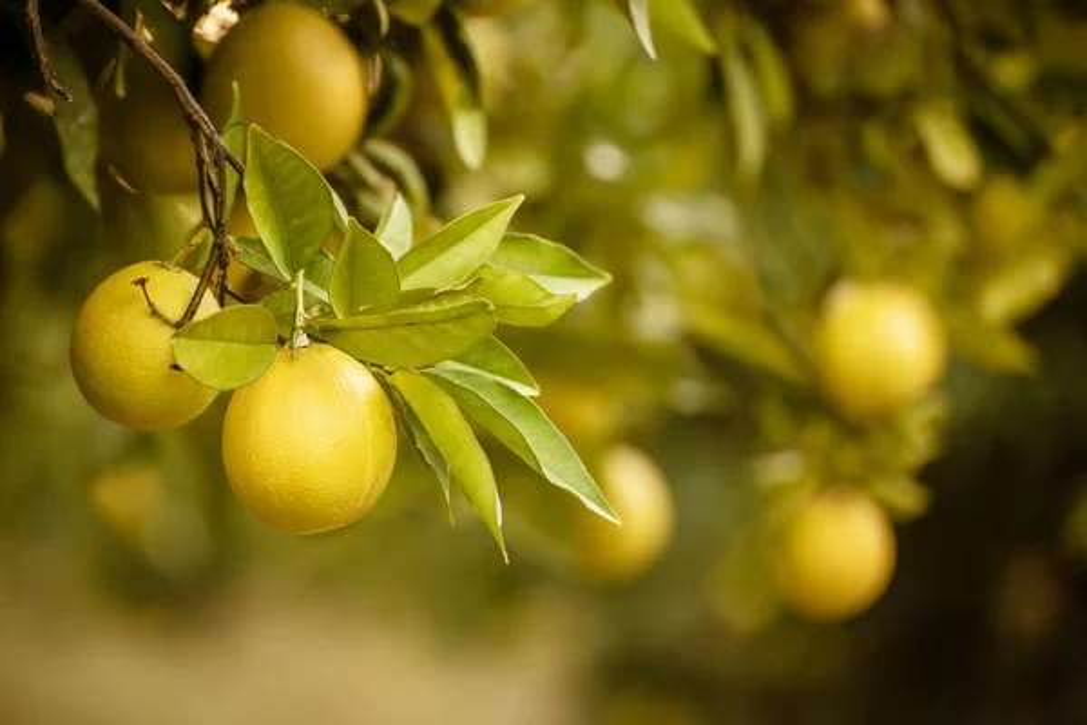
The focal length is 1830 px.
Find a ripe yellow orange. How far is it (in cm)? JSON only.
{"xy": [310, 441], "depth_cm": 73.5}
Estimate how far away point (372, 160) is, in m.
0.996
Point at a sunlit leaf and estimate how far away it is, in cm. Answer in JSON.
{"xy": [524, 434], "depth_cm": 75.9}
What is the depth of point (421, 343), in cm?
73.1
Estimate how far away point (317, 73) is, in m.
0.880
